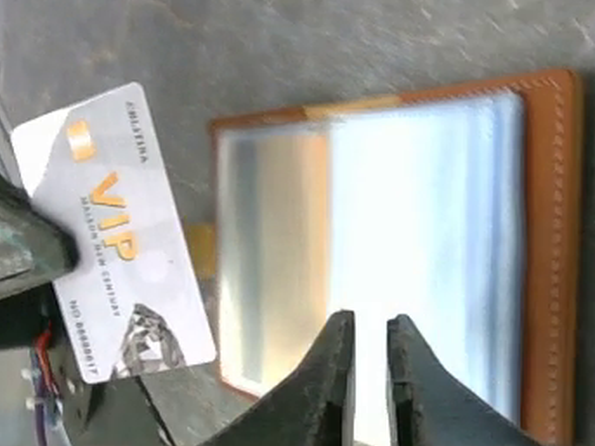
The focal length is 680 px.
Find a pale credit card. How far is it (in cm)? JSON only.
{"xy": [91, 155], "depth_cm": 20.4}
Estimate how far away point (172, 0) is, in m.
0.30
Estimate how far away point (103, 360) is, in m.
0.21
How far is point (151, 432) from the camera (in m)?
0.35
